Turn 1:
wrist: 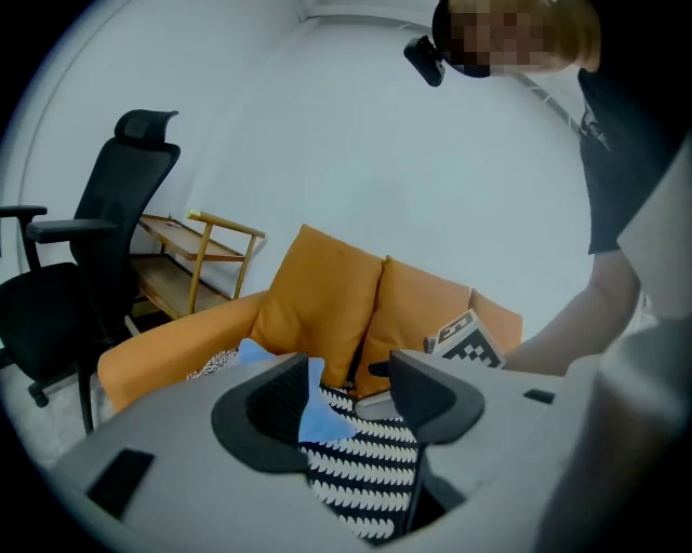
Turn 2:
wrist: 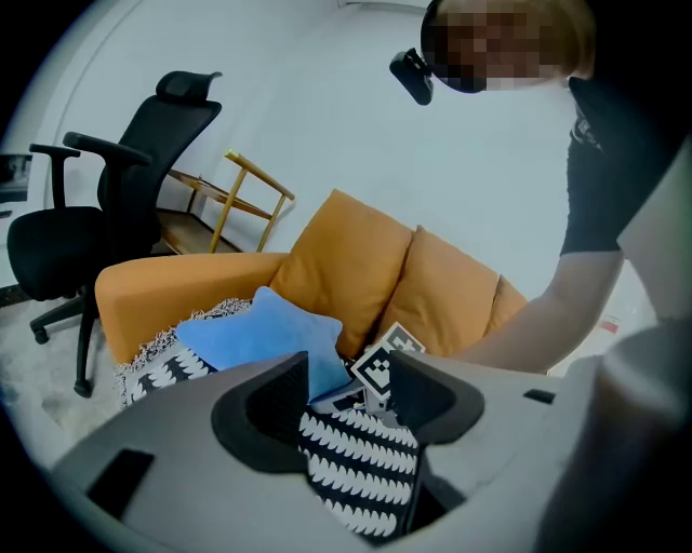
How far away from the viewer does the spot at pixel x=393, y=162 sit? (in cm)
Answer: 59.1
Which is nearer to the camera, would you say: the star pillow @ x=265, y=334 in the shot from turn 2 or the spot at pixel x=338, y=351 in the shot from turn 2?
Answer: star pillow @ x=265, y=334 in the shot from turn 2
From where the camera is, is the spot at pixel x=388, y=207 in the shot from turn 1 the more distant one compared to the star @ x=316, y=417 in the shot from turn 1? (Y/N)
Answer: Y.
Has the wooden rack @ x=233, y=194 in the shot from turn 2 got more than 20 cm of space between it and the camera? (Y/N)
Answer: Y.
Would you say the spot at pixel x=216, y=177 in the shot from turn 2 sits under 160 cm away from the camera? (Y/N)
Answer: Y.
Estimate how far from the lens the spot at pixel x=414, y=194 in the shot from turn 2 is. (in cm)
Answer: 59.0
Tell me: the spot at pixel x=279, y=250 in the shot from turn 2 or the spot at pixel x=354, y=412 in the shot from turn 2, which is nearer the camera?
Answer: spot at pixel x=354, y=412 in the shot from turn 2
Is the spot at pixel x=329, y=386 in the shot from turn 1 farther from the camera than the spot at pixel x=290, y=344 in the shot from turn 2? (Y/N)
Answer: Y.
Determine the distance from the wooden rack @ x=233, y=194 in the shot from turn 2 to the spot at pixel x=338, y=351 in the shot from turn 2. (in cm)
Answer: 55.6
